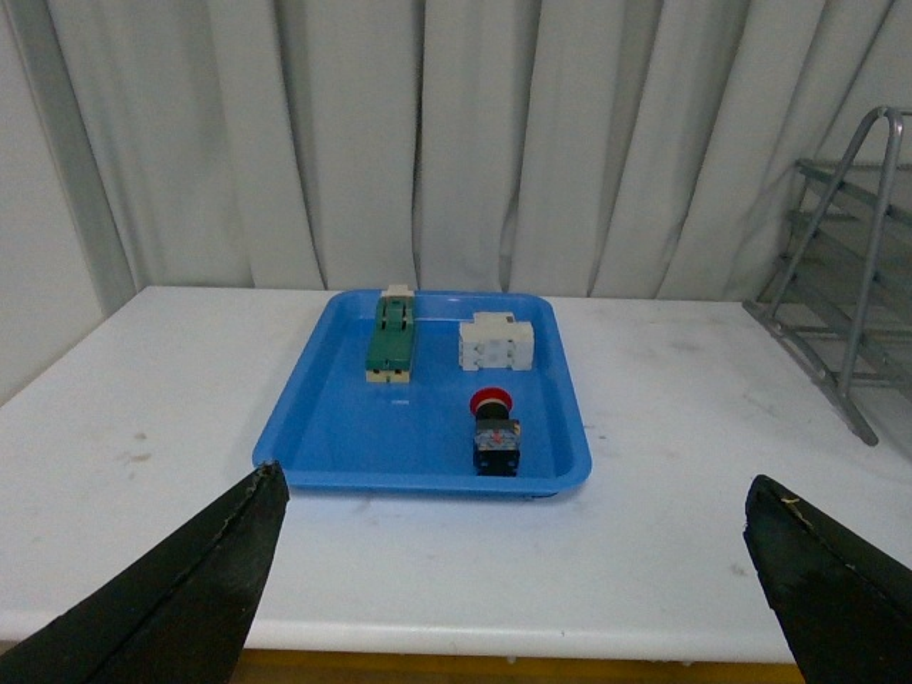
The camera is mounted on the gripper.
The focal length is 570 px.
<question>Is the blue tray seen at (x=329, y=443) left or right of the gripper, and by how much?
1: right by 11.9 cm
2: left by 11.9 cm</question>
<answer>2: left by 11.9 cm</answer>
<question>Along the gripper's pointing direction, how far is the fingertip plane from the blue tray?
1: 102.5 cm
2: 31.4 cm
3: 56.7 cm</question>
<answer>2: 31.4 cm</answer>
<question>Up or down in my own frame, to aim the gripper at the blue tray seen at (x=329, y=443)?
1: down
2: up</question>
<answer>1: down</answer>
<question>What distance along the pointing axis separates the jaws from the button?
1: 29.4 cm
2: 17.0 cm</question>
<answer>1: 29.4 cm</answer>
